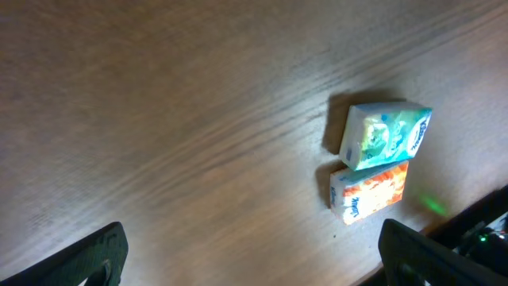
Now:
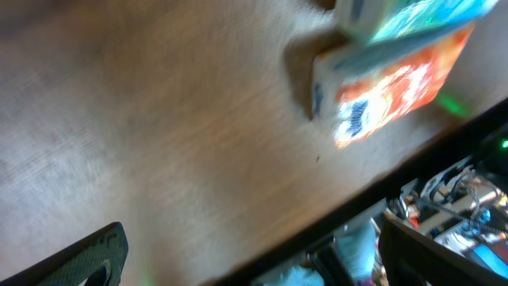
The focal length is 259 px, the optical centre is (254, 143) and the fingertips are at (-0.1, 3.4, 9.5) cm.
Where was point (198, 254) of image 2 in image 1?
out of view
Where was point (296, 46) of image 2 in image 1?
[321, 168]
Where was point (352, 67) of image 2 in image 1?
[349, 179]
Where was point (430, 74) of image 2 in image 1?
[392, 185]
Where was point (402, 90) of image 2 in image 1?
[378, 192]
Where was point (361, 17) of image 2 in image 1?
[351, 158]
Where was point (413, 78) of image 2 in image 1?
[383, 186]
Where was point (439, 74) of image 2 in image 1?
[397, 184]
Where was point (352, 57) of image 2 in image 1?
[349, 175]
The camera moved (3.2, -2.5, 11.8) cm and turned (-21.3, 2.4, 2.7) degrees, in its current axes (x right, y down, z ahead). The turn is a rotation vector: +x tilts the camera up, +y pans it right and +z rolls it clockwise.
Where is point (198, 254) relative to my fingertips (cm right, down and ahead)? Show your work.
Match in image 1: out of view, so can't triangulate
Depth ≈ 23.9 cm
Right of the camera = (x − centre x) × depth / focal length = (198 − 254) × 23.9 / 259 = -5.2 cm
Down from the camera = (y − centre y) × depth / focal length = (254 − 143) × 23.9 / 259 = 10.2 cm
Offset = (right, down, depth) − fingertips = (-5.2, 10.2, 23.9) − (-0.1, 3.4, 9.5) = (-5.1, 6.8, 14.4) cm
Between the fingers? no
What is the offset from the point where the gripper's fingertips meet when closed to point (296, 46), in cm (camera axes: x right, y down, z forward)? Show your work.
Match in image 1: (321, 168)
Lens distortion: small
Corrected for the turn = (321, 168) rotated by (21.3, -2.4, -2.7) degrees = (310, 67)
Shift in y = 67 − 46 = 21 px
Pixels from centre = 67 − 143 = -76 px
Depth = (focal length × move down − pixels from centre × move ahead) / shift = (259 × (-2.5) − (-76) × 11.8) / 21 = (-647.5 − (-896.8)) / 21 = 249.3 / 21 = 11.9 cm
Right of the camera = (x − centre x) × depth / focal length = (296 − 254) × 11.9 / 259 = 1.9 cm
Down from the camera = (y − centre y) × depth / focal length = (46 − 143) × 11.9 / 259 = -4.5 cm
Offset = (right, down, depth) − fingertips = (1.9, -4.5, 11.9) − (-0.1, 3.4, 9.5) = (2.0, -7.9, 2.4) cm
Between the fingers? no
